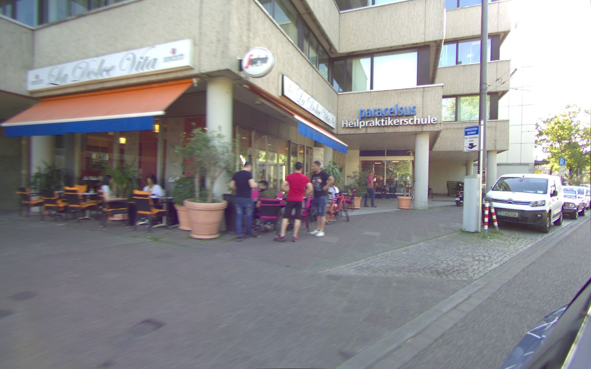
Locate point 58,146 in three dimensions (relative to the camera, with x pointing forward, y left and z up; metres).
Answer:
(12.62, 9.64, 1.38)

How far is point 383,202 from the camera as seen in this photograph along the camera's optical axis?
17.1 m

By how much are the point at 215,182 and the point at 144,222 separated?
221 cm

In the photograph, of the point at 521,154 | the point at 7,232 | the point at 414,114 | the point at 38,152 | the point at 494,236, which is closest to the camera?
the point at 7,232

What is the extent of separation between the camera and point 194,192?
7059 mm

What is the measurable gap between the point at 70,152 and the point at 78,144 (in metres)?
0.41

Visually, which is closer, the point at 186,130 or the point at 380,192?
the point at 186,130

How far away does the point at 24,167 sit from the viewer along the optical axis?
1141 centimetres

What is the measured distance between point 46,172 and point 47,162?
2.34ft

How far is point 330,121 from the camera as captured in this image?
13517 mm

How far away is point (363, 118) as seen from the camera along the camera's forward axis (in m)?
14.7

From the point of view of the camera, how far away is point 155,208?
7.22 m

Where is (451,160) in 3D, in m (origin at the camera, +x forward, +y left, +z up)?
(35.18, -18.41, 2.23)

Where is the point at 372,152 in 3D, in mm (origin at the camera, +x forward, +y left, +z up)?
(22694, -6044, 2025)

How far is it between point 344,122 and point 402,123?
2.67m

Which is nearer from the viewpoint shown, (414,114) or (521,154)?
(414,114)

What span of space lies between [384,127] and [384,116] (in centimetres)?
52

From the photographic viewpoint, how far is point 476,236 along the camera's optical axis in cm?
812

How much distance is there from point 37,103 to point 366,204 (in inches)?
523

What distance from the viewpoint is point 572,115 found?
47.2m

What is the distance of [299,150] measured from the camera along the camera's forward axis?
53.8ft

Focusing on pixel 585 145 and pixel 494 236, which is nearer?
pixel 494 236

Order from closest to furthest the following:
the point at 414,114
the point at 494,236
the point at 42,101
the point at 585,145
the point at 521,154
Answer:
the point at 494,236 < the point at 42,101 < the point at 414,114 < the point at 521,154 < the point at 585,145
